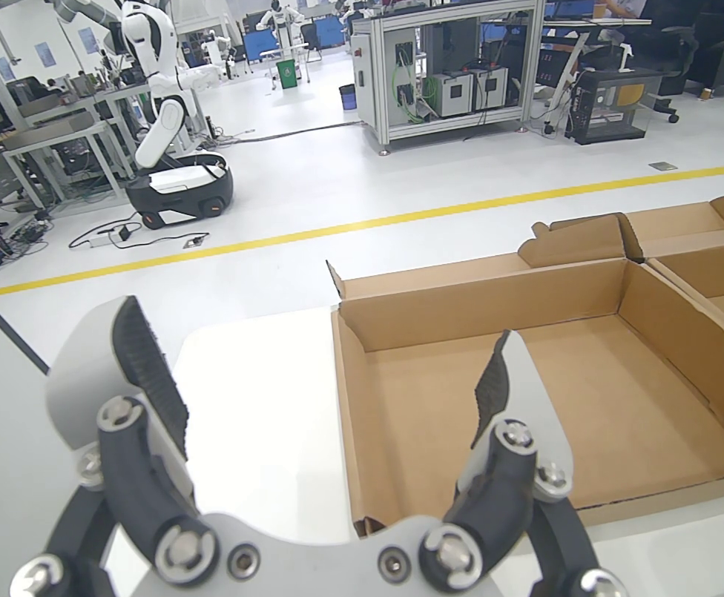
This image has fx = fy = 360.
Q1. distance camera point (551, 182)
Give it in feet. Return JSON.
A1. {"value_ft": 7.4}

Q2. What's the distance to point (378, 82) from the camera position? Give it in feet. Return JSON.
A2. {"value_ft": 8.7}

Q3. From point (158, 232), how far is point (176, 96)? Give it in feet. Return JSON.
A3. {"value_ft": 2.9}

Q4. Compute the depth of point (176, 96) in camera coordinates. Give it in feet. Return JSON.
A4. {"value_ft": 6.8}

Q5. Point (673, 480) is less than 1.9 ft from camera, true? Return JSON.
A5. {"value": true}

